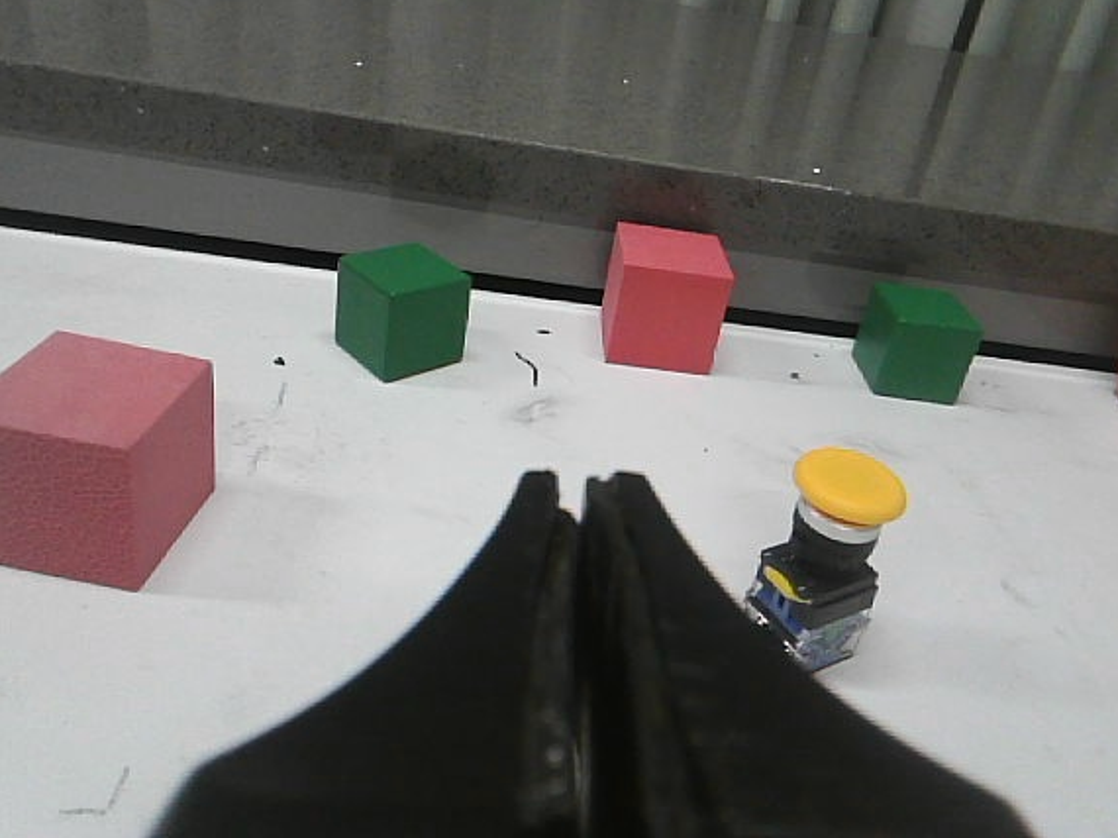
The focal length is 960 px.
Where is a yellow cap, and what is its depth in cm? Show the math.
Position in the image: (852, 485)
Opposite edges: (797, 486), (903, 486)
Apparent size = 903 - 797 = 106 px
Actual size ≈ 3.7 cm
Distance from the camera = focal length × actual size / apparent size = 960 × 3.7 / 106 = 33.5 cm
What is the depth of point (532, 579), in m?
0.093
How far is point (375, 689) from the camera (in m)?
0.071
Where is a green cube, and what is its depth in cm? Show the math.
Position in the image: (403, 299)
Opposite edges: (336, 312), (467, 312)
Apparent size = 467 - 336 = 131 px
Actual size ≈ 6.6 cm
Distance from the camera = focal length × actual size / apparent size = 960 × 6.6 / 131 = 48.4 cm
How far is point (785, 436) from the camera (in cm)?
49.1
